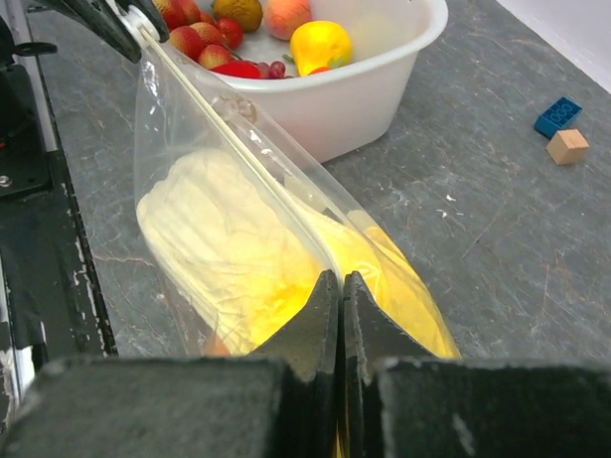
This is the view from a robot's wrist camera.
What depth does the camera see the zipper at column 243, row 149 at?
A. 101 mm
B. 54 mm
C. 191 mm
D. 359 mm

C

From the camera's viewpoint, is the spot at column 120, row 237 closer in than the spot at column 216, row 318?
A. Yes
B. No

B

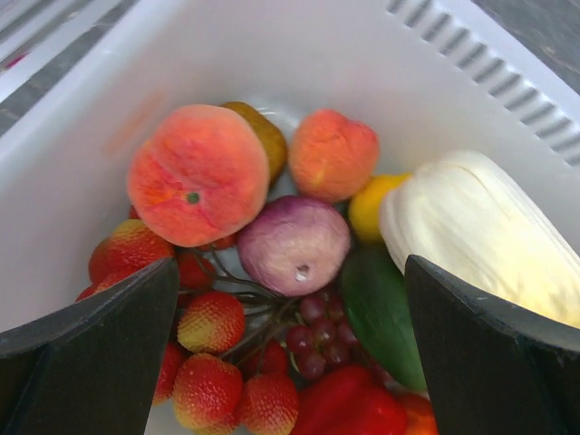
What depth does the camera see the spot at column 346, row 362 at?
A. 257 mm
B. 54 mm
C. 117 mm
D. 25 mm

A

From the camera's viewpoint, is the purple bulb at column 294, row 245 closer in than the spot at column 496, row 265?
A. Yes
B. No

B

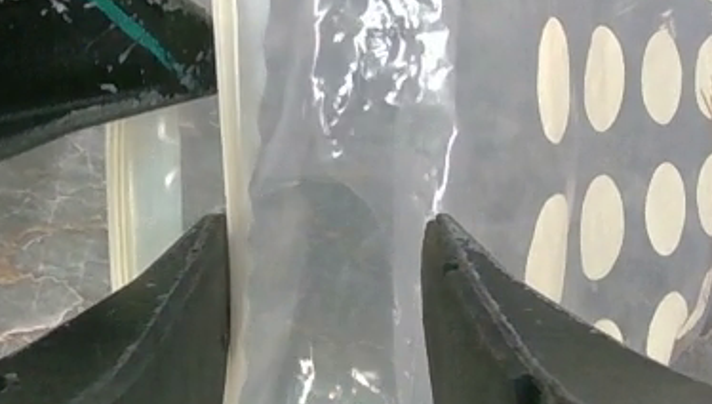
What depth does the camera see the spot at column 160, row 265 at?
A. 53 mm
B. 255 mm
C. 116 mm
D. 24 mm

C

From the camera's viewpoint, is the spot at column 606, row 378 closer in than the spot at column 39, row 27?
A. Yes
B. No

A

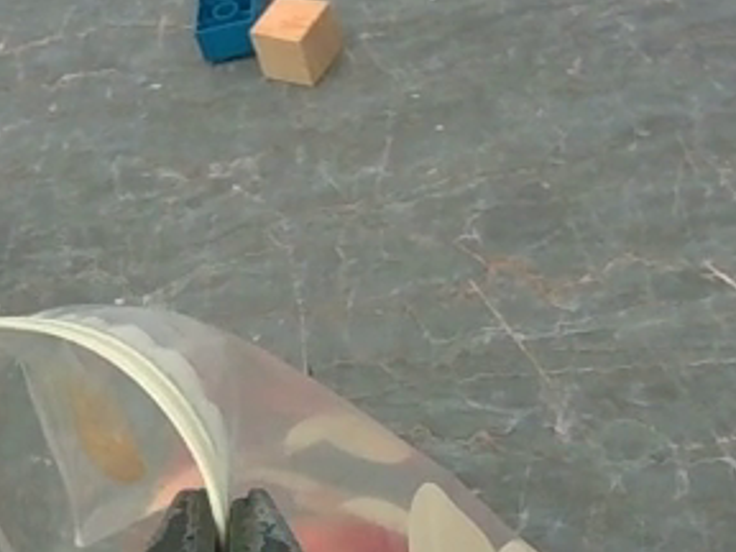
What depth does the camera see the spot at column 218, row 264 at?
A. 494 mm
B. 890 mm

A

